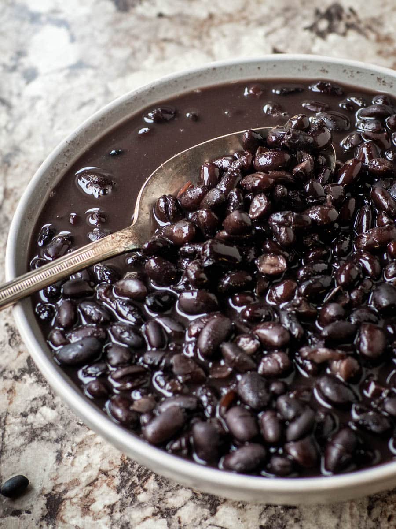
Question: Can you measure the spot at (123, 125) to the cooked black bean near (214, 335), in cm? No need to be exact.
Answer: 11 centimeters

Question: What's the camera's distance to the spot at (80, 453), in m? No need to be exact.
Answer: 0.27 meters

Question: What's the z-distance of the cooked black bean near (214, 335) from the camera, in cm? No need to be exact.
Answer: 24 centimeters

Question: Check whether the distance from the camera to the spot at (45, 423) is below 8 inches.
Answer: no

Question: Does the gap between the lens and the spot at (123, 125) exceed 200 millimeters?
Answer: yes

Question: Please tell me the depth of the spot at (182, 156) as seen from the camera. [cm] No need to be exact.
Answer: 29 centimeters

